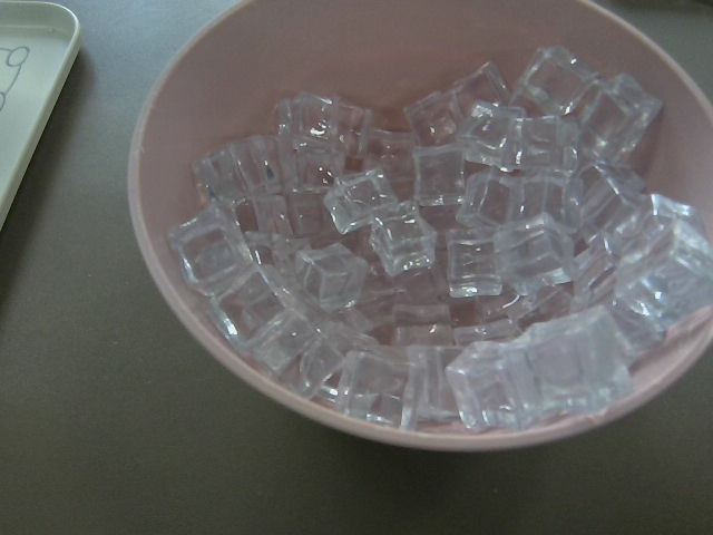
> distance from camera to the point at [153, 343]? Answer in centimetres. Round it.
24 cm.
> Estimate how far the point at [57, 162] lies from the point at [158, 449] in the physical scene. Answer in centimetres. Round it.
17 cm.
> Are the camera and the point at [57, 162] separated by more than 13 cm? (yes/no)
Yes.
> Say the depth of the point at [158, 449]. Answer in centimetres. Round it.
22 cm.
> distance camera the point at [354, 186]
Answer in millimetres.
238 mm.
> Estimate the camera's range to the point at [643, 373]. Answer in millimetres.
144 mm.
